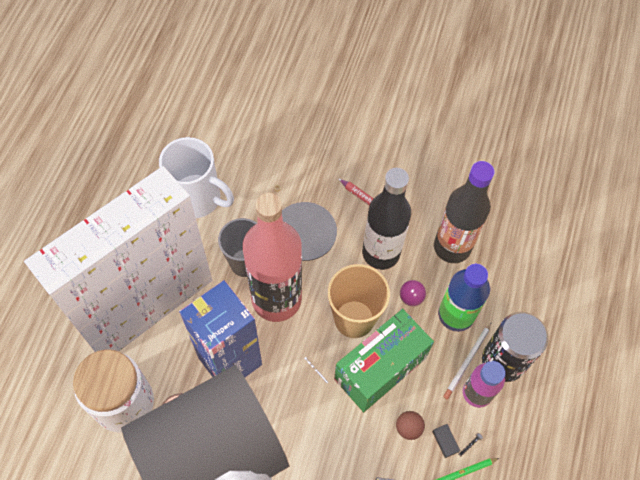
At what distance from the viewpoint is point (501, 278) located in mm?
1222

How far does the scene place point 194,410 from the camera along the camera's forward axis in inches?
26.91

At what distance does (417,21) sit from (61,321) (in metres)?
0.797

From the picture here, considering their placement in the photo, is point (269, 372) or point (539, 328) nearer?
point (539, 328)

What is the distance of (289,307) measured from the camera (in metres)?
1.147

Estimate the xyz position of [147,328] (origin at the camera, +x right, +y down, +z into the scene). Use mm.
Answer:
(-253, 130, 1171)

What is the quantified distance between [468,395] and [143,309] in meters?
0.469

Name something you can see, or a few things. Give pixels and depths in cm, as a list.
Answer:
- can [517, 344]: 104.9 cm
- bottle [464, 215]: 109.8 cm

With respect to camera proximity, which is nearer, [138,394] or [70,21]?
[138,394]

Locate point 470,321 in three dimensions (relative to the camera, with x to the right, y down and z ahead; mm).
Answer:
(216, 117, 1149)

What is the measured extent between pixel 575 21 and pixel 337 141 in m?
0.503

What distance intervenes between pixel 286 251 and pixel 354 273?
0.156m

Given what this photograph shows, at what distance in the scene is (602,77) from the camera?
1.387 metres

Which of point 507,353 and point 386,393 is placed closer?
point 507,353

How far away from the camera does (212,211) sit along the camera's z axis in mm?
1262

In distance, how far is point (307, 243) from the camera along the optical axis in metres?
1.237

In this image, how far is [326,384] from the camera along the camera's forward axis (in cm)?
114.6

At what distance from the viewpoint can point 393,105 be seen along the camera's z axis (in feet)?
4.443
